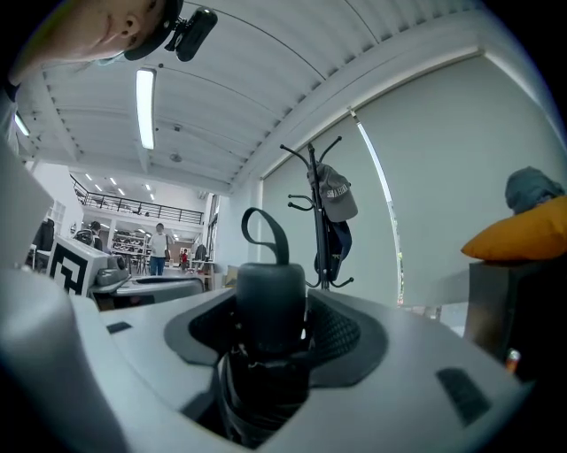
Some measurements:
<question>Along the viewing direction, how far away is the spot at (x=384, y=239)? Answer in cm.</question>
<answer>about 81 cm</answer>
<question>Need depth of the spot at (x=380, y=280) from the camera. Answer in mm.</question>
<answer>about 777 mm</answer>
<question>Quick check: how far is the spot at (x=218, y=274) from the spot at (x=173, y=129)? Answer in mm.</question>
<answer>about 2810 mm</answer>
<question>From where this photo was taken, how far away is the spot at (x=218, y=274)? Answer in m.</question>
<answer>about 2.67 m</answer>
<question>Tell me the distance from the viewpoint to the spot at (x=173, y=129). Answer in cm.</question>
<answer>about 141 cm</answer>
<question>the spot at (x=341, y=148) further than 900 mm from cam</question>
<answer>yes</answer>
